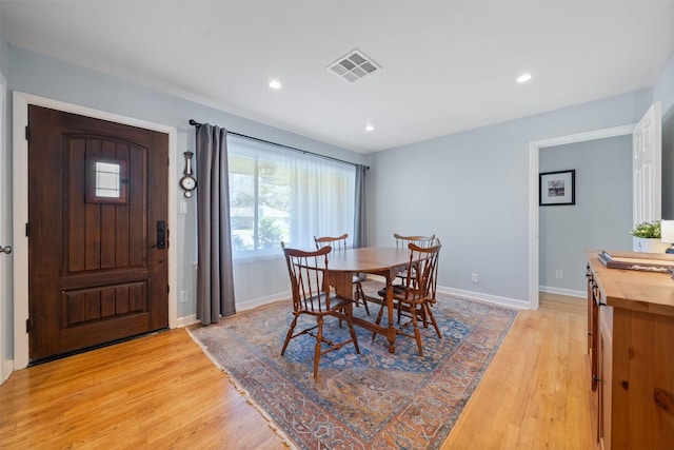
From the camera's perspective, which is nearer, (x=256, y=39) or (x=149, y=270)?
(x=256, y=39)

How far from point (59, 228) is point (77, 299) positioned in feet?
2.01

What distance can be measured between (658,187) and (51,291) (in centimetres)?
485

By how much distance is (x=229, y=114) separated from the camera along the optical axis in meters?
3.10

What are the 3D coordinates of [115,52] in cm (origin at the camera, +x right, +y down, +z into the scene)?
(-173, -134, 201)

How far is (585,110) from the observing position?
114 inches

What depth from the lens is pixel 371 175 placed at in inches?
199

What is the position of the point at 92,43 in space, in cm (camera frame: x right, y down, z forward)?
(-182, -135, 192)

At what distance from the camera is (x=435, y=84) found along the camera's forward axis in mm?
2500

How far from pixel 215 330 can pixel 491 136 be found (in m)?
4.18

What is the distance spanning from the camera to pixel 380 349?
2.26 m

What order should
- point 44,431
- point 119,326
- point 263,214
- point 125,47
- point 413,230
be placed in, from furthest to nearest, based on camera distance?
point 413,230, point 263,214, point 119,326, point 125,47, point 44,431

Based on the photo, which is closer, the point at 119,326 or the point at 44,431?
the point at 44,431

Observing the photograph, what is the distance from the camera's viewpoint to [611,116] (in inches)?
108

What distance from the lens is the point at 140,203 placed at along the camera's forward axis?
8.11ft

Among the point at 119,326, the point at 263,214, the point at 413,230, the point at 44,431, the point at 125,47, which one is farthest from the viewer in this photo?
the point at 413,230

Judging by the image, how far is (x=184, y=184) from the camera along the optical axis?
2.74 m

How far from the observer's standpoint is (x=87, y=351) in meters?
2.21

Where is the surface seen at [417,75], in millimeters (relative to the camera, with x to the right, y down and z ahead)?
(728, -1351, 2330)

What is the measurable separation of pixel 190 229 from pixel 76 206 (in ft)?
2.94

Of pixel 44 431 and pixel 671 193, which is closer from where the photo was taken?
pixel 44 431

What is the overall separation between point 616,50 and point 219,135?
11.8 feet

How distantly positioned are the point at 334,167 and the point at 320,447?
149 inches
